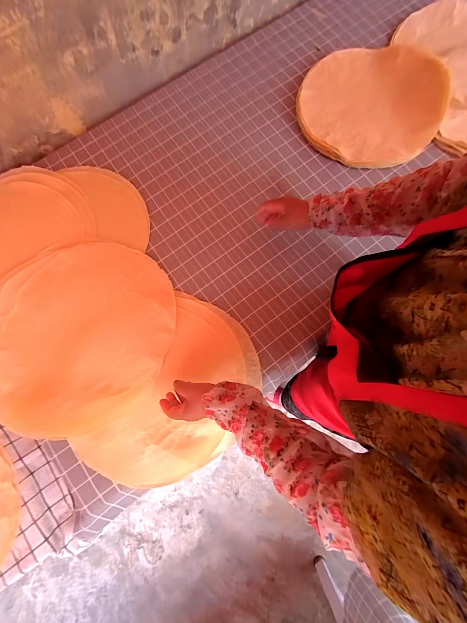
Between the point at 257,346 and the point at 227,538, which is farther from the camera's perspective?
the point at 227,538

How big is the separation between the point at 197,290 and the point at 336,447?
1.341 ft

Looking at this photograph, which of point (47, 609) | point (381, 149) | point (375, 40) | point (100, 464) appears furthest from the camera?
point (47, 609)

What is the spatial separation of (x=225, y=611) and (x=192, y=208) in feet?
5.172

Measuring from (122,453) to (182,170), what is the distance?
0.679 metres

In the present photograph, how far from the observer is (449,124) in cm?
63.2

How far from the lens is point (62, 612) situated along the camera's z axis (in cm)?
105.9

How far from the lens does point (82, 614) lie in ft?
3.420

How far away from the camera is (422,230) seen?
28.9 cm

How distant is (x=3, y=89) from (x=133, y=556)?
1.665 meters

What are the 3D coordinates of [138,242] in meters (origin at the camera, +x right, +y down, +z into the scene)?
(-0.234, -0.169, 0.610)

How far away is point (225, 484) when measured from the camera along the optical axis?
1.153 metres

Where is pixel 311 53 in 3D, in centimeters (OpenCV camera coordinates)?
(22.4, -73.8, 70.6)

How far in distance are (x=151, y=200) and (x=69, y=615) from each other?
1.701 meters

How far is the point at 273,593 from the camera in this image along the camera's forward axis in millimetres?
1061

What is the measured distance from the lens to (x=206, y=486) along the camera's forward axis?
1147 mm

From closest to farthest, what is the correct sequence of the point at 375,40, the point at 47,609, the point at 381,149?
the point at 381,149, the point at 375,40, the point at 47,609

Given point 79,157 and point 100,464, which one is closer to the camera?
point 100,464

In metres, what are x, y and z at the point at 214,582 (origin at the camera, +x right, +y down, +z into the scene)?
(-0.083, 1.172, 1.069)

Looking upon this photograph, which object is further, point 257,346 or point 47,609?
point 47,609

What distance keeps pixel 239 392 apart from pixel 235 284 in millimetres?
261

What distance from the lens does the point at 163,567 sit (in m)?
1.083

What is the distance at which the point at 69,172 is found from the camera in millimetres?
639
